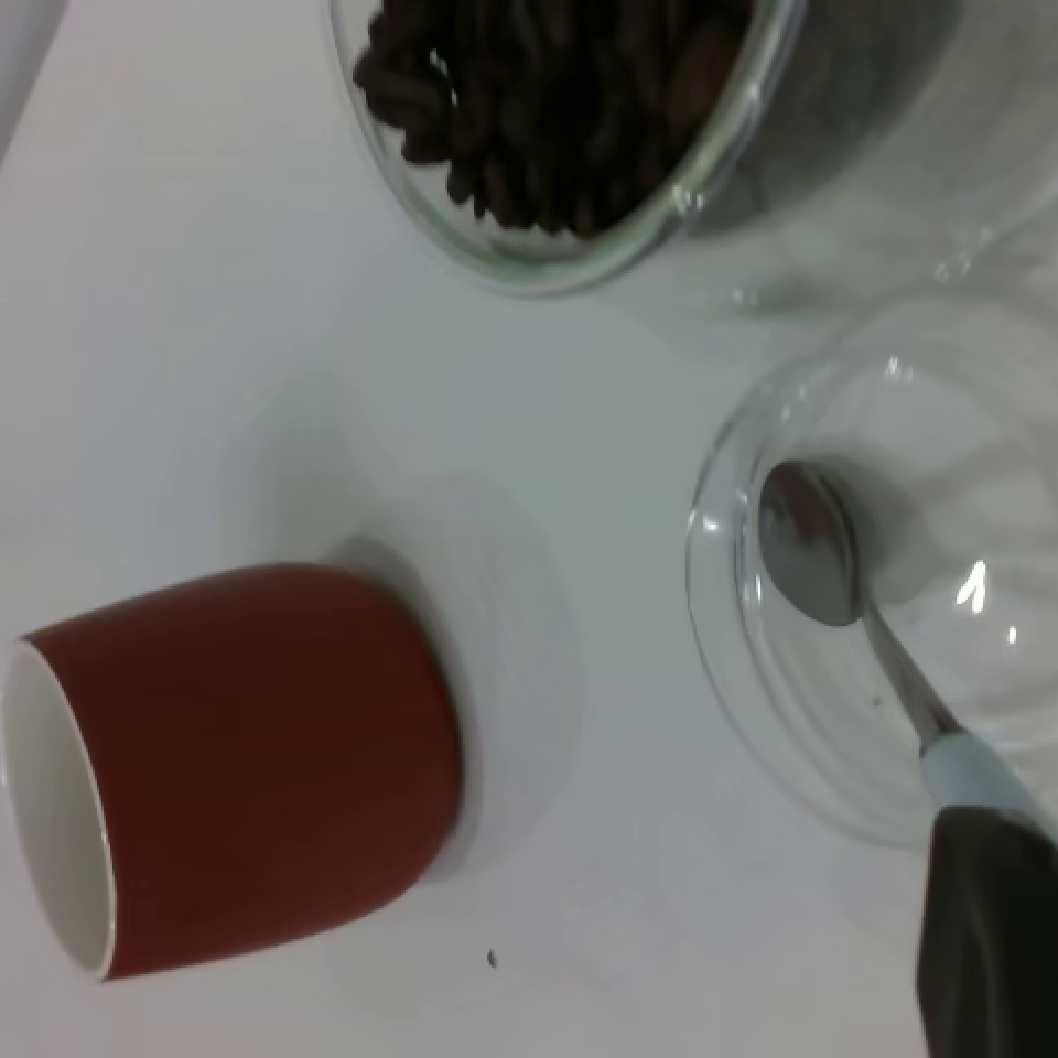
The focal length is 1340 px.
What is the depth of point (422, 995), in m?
0.36
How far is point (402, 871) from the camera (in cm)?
32.7
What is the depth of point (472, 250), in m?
0.17
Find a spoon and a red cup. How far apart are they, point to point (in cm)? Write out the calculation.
Spoon: pixel (807, 534), depth ≈ 21.7 cm
Red cup: pixel (234, 754), depth ≈ 29.0 cm
Offset in the image plane ≈ 11.9 cm
Depth offset = 29.0 − 21.7 = 7.3 cm
Total distance = √(offset in the image plane² + depth offset²) = √(11.9² + 7.3²) = 14.0 cm
